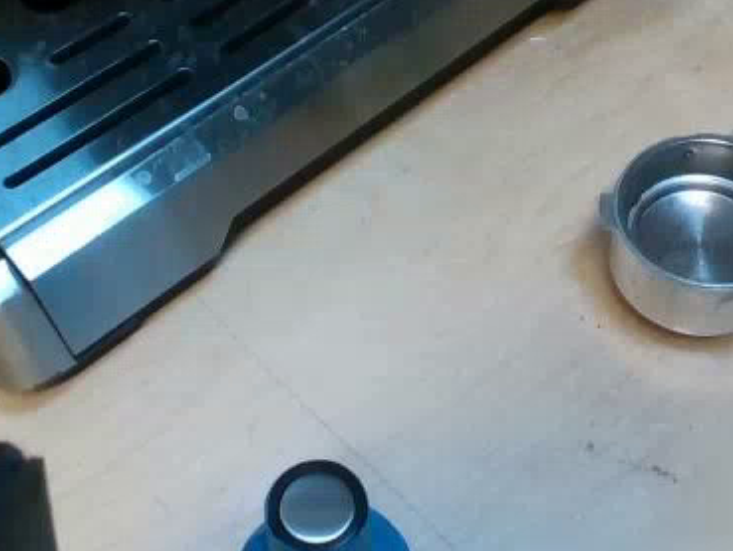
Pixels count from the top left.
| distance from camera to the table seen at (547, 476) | 36.2 cm |
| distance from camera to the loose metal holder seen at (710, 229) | 38.6 cm |
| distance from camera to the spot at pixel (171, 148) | 35.9 cm |
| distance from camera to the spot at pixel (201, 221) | 37.3 cm |
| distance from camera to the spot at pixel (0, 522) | 10.5 cm |
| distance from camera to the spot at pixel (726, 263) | 38.0 cm |
